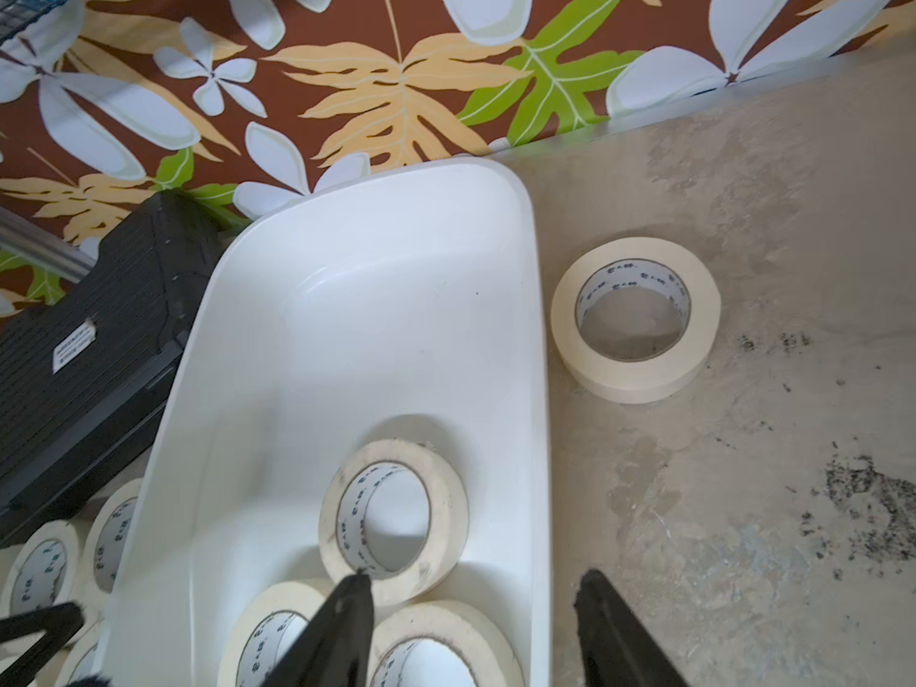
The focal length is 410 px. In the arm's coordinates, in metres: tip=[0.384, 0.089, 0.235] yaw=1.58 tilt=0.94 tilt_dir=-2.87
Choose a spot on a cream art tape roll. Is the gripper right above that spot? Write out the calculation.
Cream art tape roll: pixel (651, 264)
Where the gripper would land: (579, 578)
Error right in the picture ≈ 0.080 m
Error up in the picture ≈ 0.203 m
Picture right, in the arm's axes = (cos(yaw), sin(yaw)) = (cos(1.58), sin(1.58)) = (-0.009, 1.000)
Picture up, in the arm's axes = (-sin(yaw), cos(yaw)) = (-1.000, -0.009)
Move = error right × picture right + error up × picture up = 0.080 × (-0.009, 1.000) + 0.203 × (-1.000, -0.009) = (-0.204, 0.078) m
Target = tip + move = (0.384, 0.089) + (-0.204, 0.078) = (0.180, 0.167) m
Length of the move = √((-0.204)² + 0.078²) = 0.218 m
Lined up (within 0.02 m)? 0.218 ≥ 0.02, so no
